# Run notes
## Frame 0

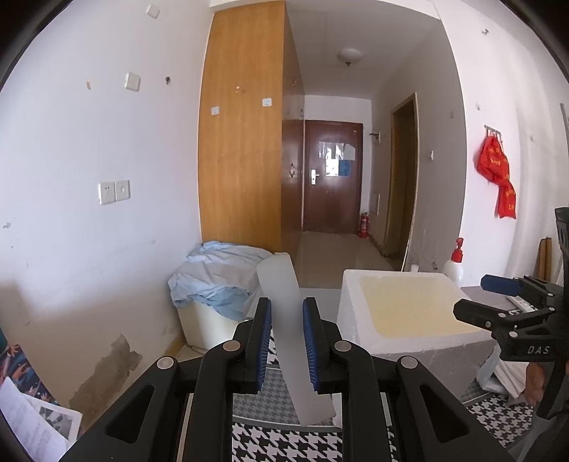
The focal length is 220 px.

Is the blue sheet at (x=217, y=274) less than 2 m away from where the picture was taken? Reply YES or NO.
YES

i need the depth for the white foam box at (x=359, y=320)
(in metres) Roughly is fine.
0.2 m

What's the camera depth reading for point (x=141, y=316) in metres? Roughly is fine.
0.9 m

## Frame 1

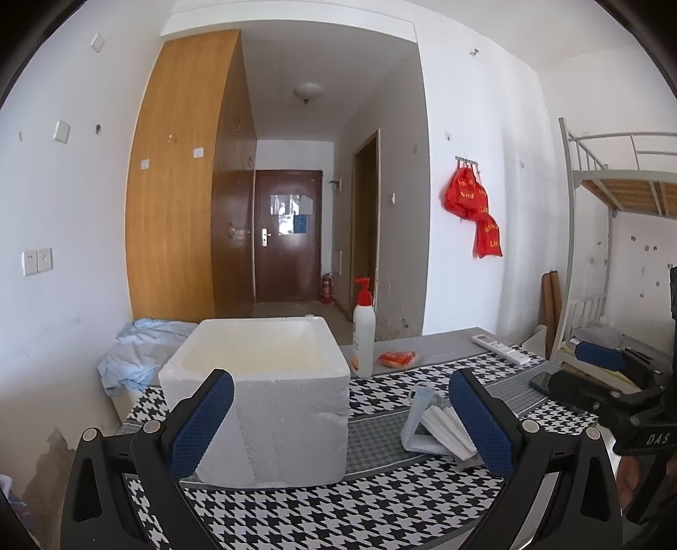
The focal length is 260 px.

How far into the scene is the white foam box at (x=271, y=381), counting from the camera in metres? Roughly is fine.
0.2 m

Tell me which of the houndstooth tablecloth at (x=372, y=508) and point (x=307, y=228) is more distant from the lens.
Point (x=307, y=228)

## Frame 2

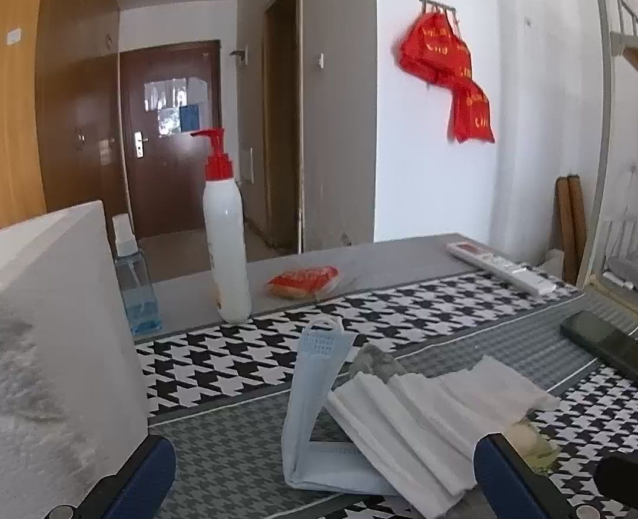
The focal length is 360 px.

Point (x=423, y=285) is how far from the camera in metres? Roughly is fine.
0.5 m

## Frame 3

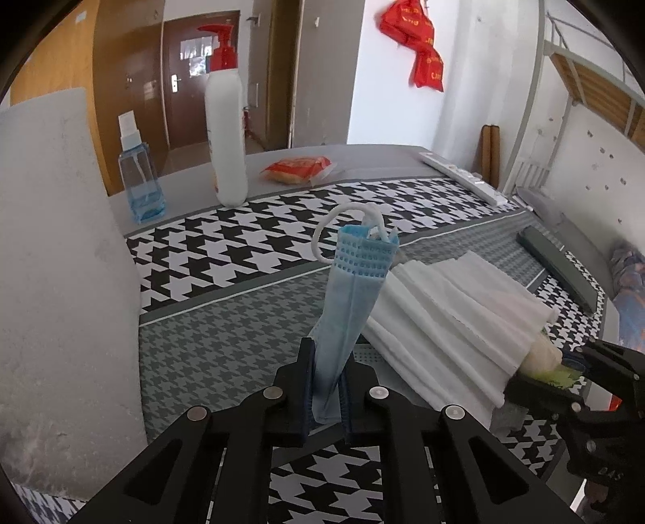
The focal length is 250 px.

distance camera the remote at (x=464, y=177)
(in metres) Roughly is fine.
0.3 m

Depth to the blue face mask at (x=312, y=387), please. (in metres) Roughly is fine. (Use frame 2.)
0.2 m

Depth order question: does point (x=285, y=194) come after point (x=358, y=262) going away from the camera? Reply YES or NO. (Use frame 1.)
YES

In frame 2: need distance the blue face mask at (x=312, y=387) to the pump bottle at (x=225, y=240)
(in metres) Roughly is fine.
0.2 m

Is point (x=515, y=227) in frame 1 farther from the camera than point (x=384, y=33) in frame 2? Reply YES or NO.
YES

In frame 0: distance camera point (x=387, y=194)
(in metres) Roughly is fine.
2.8 m

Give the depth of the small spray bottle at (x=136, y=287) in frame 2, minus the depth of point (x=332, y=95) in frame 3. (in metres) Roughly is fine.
-0.8 m

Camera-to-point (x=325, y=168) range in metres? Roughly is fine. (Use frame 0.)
3.6 m

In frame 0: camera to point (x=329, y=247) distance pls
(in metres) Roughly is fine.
3.2 m

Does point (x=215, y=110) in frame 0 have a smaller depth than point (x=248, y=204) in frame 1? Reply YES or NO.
YES

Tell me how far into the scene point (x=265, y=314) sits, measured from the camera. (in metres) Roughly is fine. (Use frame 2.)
0.4 m

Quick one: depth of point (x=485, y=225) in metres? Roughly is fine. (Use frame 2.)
1.8 m

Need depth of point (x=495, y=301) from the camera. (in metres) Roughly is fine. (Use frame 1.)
1.7 m

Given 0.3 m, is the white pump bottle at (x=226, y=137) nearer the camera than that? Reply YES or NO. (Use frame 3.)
YES

